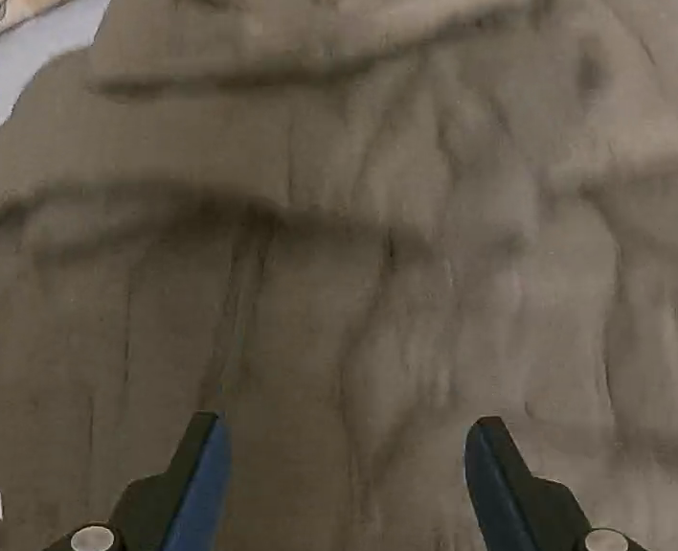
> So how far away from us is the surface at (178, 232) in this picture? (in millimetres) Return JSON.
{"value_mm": 285}
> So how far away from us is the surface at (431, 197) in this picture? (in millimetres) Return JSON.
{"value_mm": 225}
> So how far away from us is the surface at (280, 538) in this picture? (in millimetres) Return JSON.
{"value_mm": 184}
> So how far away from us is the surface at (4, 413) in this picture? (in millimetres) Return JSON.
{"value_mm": 257}
